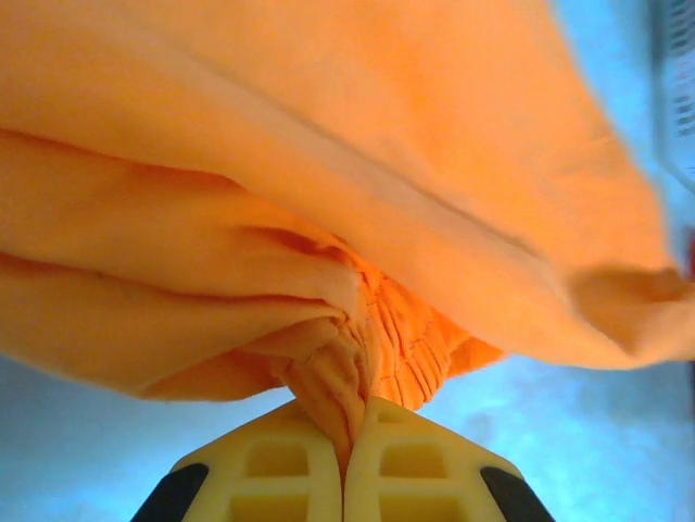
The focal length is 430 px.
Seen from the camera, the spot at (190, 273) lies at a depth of 0.103 m.
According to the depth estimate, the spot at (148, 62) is 0.109 m from the camera.
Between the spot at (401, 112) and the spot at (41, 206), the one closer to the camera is the spot at (41, 206).
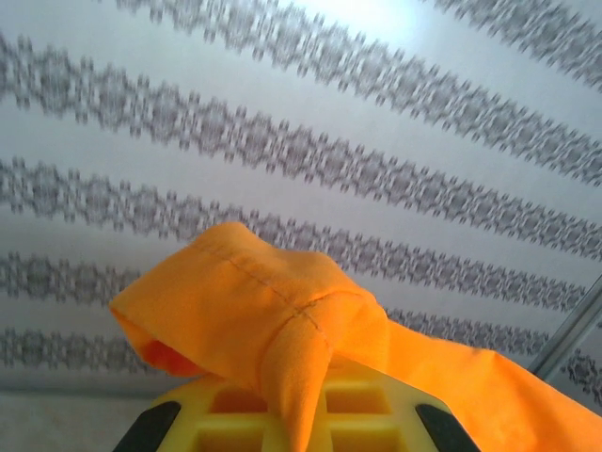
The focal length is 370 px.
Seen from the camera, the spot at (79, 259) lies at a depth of 0.516 m.
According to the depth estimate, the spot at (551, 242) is 0.720 m from the camera.
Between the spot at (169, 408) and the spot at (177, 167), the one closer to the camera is the spot at (169, 408).
